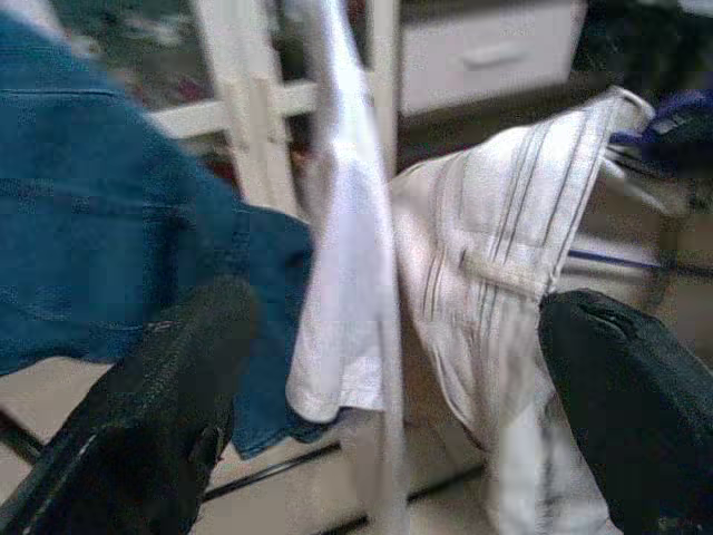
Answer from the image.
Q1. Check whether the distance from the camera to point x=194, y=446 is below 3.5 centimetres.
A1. No.

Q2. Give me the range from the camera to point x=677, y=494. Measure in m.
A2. Approximately 0.064 metres.

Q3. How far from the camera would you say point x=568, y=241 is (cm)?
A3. Approximately 23.3 centimetres.

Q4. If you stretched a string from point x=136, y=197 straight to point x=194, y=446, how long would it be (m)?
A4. Approximately 0.189 metres.

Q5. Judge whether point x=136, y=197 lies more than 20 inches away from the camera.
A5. No.

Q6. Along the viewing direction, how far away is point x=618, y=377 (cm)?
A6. Approximately 7.3 centimetres.

